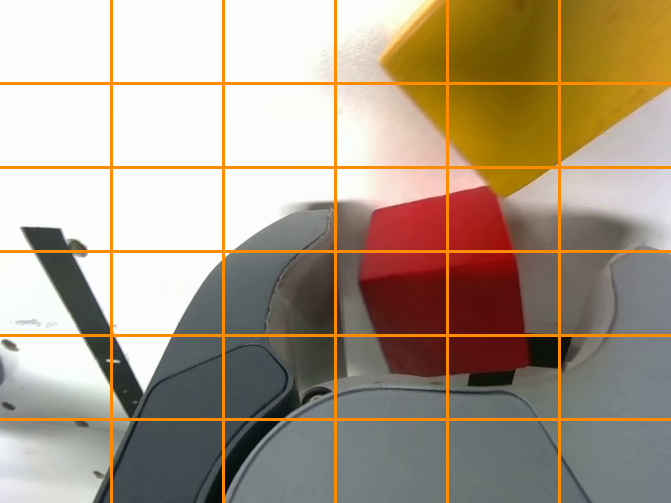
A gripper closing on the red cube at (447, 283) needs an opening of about 4 cm.
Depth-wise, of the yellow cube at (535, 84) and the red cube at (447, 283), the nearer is the yellow cube.
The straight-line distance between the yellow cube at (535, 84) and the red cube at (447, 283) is 5 cm.
